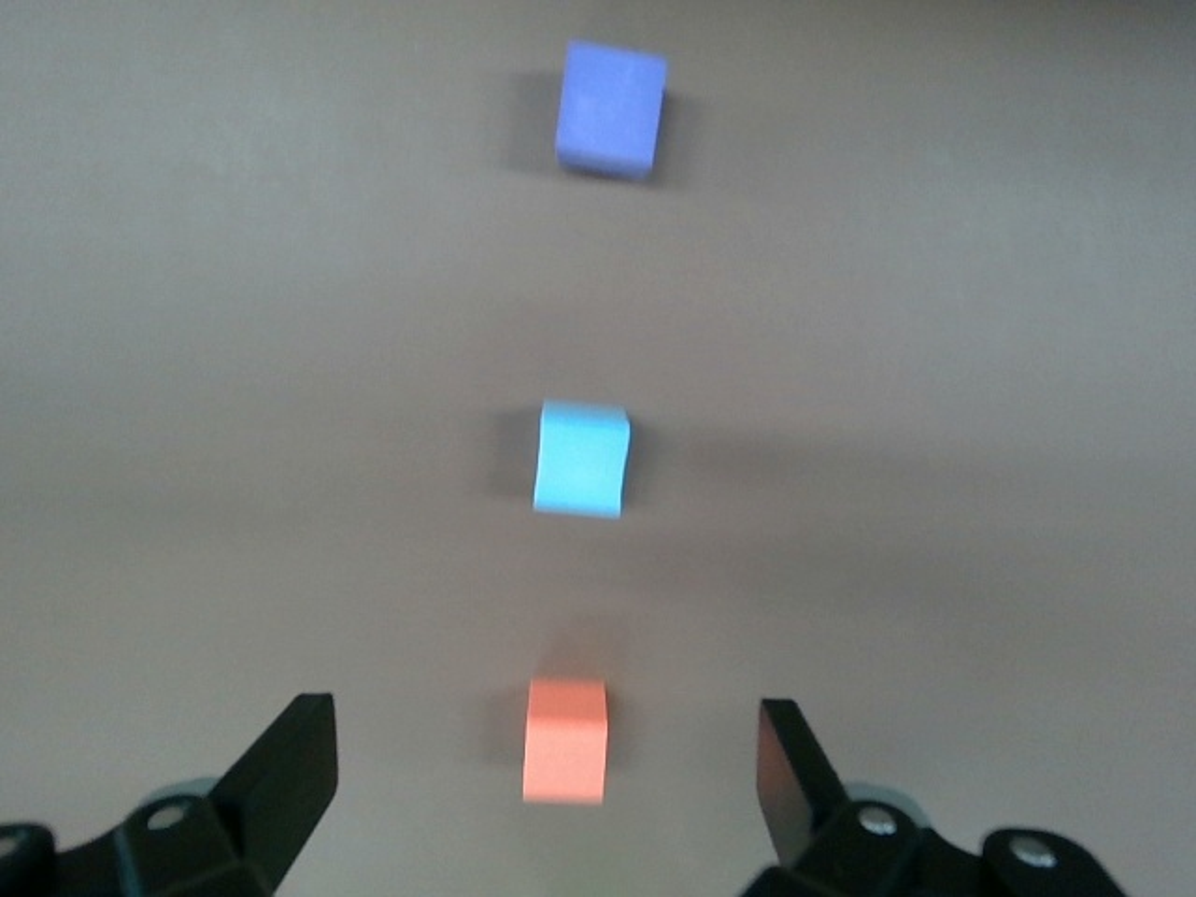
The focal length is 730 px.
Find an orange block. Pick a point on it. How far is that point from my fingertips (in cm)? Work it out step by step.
Where the fingertips would meet: pixel (555, 714), depth: about 16.4 cm
Orange block: pixel (565, 739), depth: about 53.4 cm
Ahead = object depth - fingertip depth = 53.4 - 16.4 = 37.0 cm
Right of the fingertips: about -1.7 cm
Down from the fingertips: about 15.3 cm
Distance = sqrt(ahead^2 + right^2 + down^2) = sqrt(37.0^2 + (-1.7)^2 + 15.3^2) = 40.1 cm
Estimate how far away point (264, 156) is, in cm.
47.7
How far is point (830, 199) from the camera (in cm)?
50.4
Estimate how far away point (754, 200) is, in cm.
50.2
